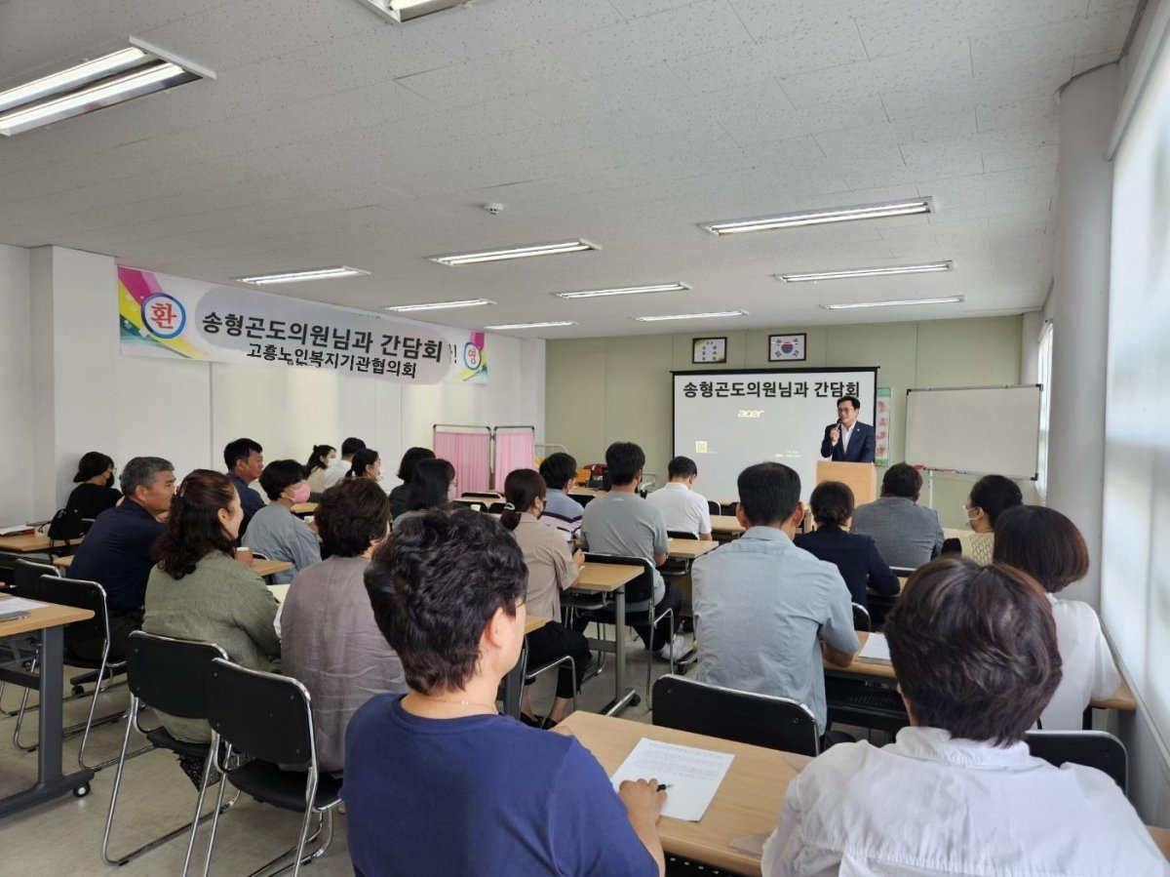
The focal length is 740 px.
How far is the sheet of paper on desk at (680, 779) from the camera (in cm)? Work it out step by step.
Endpoints: (611, 774), (716, 794)
Real span ~ 23.1 cm
Span in the image = sqrt((716 - 611)**2 + (794 - 774)**2) = 107 px
Distance = focal length * real span / span in the image = 740 * 23.1 / 107 = 159.8 cm
